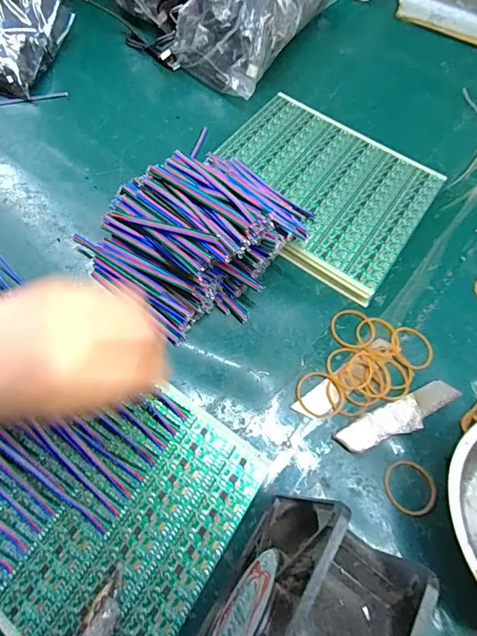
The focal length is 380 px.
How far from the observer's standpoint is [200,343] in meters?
0.305

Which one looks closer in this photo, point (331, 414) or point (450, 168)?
point (331, 414)

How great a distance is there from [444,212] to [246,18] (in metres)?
0.281

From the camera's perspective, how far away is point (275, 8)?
0.378 meters

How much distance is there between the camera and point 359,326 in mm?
331

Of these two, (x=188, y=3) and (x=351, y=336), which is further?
(x=188, y=3)

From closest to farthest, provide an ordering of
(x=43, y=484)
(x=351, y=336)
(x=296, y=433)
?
(x=43, y=484)
(x=296, y=433)
(x=351, y=336)

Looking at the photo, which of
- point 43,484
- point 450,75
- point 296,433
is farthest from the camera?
point 450,75

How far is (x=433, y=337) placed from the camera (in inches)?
13.37

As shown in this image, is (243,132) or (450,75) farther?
(450,75)

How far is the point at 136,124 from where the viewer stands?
38.4 centimetres

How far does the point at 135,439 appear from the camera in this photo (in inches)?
10.72

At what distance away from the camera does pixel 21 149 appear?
0.349 m

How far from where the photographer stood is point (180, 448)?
275mm

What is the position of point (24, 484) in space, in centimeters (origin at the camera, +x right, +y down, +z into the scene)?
(-14.4, 10.9, 25.1)

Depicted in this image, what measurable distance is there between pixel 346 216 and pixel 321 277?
6.7 centimetres

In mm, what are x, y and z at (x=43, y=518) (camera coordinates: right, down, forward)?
(-127, 126, 247)

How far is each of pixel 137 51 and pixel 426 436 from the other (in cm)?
50.2

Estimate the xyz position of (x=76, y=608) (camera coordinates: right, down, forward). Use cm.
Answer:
(-9.8, 16.7, 23.5)

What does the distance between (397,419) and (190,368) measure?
15.2 cm

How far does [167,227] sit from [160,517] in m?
0.198

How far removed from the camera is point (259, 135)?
1.262ft

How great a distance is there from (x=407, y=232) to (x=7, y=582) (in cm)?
39.5
